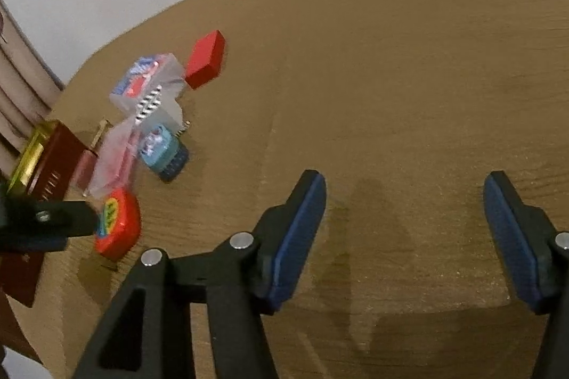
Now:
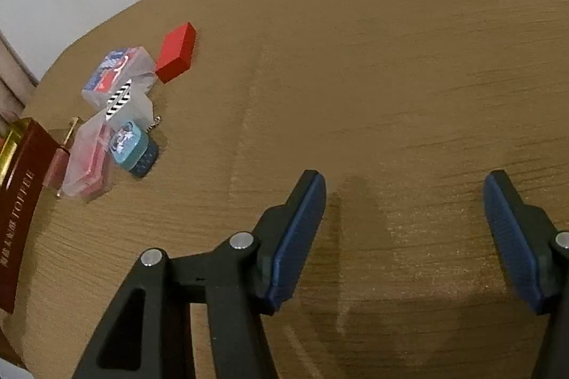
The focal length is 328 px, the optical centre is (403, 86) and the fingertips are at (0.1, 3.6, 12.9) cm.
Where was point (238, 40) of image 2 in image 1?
[266, 49]
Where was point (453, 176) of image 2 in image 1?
[464, 180]
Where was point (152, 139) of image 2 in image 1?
[181, 143]
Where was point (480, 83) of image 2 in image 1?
[495, 89]
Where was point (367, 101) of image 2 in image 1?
[385, 109]
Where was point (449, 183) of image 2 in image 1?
[460, 187]
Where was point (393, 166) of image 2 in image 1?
[406, 169]
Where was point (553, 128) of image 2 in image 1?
[563, 135]
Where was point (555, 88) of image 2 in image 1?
[568, 96]
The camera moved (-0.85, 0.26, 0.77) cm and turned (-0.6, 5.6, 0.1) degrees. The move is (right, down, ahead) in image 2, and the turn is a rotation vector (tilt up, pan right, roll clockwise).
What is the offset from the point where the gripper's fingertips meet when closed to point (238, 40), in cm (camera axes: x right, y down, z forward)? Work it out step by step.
Match in image 1: (266, 49)
Lens distortion: too large to triangulate
Depth by eye ≈ 24.6 cm
Right of the camera ≈ -13.7 cm
Down from the camera ≈ -3.8 cm
From the fingertips = (right, down, depth) − fingertips = (-13.7, -3.8, 24.6) − (0.1, 3.6, 12.9) = (-13.8, -7.4, 11.7) cm
Would closing now pinch that exact spot? no
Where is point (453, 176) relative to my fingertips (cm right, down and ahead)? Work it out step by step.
Match in image 1: (464, 180)
Lens distortion: small
Without the rotation = (464, 180) rotated by (0.6, -5.6, -0.1) degrees = (431, 175)
Shift in x = 431 − 453 = -22 px
Pixels from centre = 431 − 403 = 28 px
Depth = (focal length × move right − pixels from centre × move ahead) / shift = (328 × (-0.85) − 28 × 0.77) / (-22) = (-278.8 − 21.56) / (-22) = -300.36 / (-22) = 13.7 cm
Right of the camera = (x − centre x) × depth / focal length = (453 − 403) × 13.7 / 328 = 2.1 cm
Down from the camera = (y − centre y) × depth / focal length = (176 − 86) × 13.7 / 328 = 3.8 cm
From the fingertips = (right, down, depth) − fingertips = (2.1, 3.8, 13.7) − (0.1, 3.6, 12.9) = (2.0, 0.2, 0.8) cm
Would closing now pinch that exact spot? maybe
